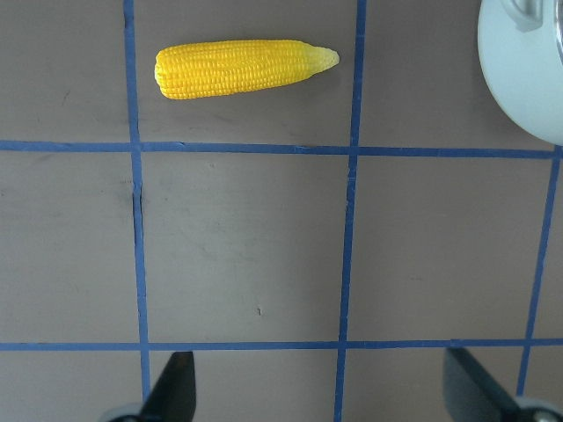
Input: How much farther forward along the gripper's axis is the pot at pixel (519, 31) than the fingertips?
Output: 203 mm
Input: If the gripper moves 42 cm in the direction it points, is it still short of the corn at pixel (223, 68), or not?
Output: nope
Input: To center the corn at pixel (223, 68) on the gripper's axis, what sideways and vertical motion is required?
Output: left: 70 mm; up: 171 mm
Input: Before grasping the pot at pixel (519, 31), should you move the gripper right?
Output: yep
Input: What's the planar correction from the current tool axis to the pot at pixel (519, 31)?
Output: right: 188 mm; up: 191 mm
